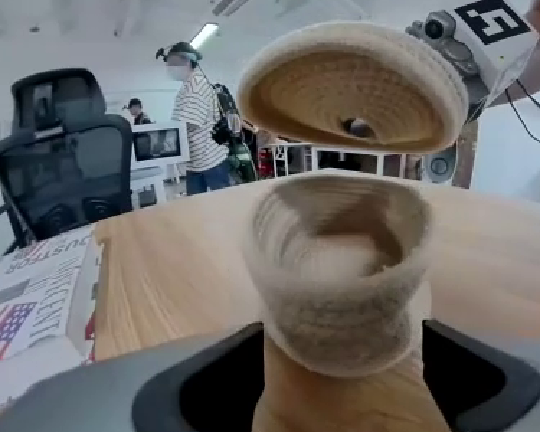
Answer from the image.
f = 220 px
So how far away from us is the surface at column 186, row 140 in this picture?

131.0 cm.

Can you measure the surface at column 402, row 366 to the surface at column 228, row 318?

13.0 cm.

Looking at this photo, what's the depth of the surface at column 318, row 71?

8.7 cm.

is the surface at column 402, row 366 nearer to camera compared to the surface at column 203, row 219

Yep.

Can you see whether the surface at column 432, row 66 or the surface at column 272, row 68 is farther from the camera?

The surface at column 272, row 68.

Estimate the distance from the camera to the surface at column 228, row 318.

16.8 cm.

